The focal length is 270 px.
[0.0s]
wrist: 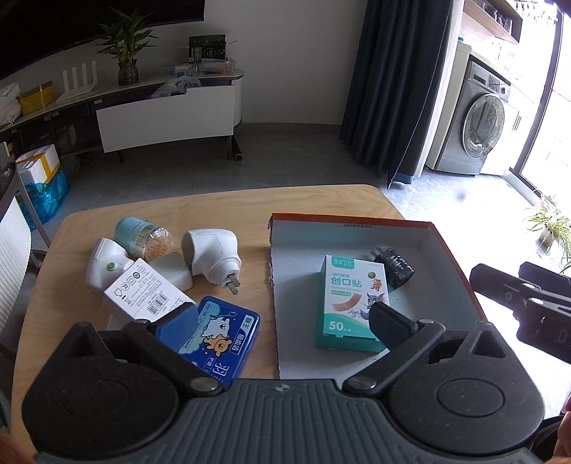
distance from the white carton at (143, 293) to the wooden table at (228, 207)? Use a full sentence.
Taking depth into account, the white carton at (143, 293) and the wooden table at (228, 207) are 20.2 centimeters apart.
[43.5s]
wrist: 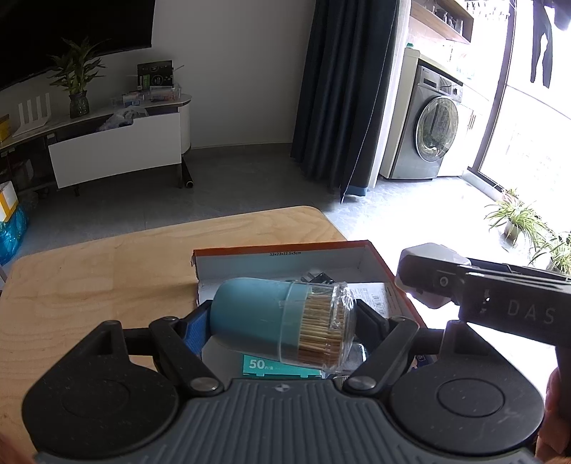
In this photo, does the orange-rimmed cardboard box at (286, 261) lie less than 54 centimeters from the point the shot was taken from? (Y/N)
Y
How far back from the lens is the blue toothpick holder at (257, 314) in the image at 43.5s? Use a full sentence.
Judging by eye, the blue toothpick holder at (257, 314) in the image at 43.5s is 11.4 centimeters from the camera.
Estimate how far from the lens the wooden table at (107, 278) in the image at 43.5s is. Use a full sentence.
The estimated depth of the wooden table at (107, 278) in the image at 43.5s from the camera is 28.6 centimeters.
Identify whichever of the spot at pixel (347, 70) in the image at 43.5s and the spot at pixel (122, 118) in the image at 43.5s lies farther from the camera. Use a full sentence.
Of the spot at pixel (347, 70) in the image at 43.5s and the spot at pixel (122, 118) in the image at 43.5s, the one sitting further away is the spot at pixel (347, 70) in the image at 43.5s.
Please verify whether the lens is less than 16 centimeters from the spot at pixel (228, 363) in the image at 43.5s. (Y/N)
N
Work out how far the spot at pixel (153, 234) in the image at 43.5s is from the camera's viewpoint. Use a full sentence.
The spot at pixel (153, 234) in the image at 43.5s sits 35.9 centimeters from the camera.
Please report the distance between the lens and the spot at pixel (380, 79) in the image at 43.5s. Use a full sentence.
Looking through the camera, the spot at pixel (380, 79) in the image at 43.5s is about 89.0 centimeters away.
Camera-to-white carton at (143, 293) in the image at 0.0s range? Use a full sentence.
The distance from the camera to the white carton at (143, 293) in the image at 0.0s is 20.7 centimeters.
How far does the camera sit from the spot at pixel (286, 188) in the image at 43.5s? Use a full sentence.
The spot at pixel (286, 188) in the image at 43.5s lies at roughly 131.4 centimeters from the camera.
